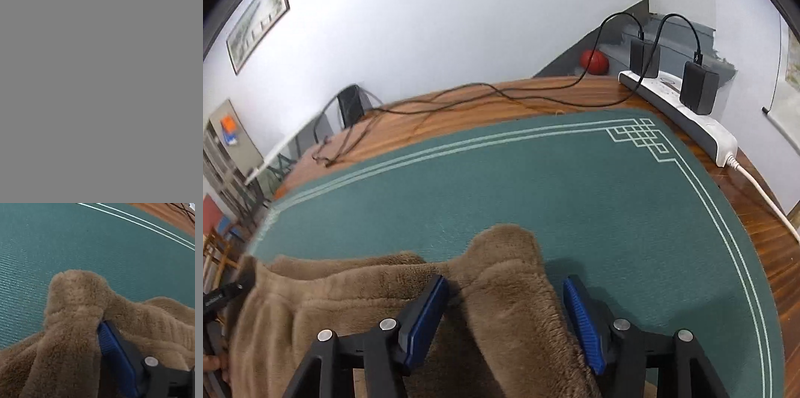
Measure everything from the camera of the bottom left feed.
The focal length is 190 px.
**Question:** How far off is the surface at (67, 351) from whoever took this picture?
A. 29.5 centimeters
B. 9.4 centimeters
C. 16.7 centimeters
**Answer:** B

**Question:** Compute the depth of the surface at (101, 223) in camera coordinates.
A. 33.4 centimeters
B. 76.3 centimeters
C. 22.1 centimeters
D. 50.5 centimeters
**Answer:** C

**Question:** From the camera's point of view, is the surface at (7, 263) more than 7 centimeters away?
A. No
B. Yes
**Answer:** B

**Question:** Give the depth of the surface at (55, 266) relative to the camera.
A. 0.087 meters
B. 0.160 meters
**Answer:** B

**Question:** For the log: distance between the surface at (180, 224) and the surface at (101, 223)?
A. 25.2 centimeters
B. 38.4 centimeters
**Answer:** A

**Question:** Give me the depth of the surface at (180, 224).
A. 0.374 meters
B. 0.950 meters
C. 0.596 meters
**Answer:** A

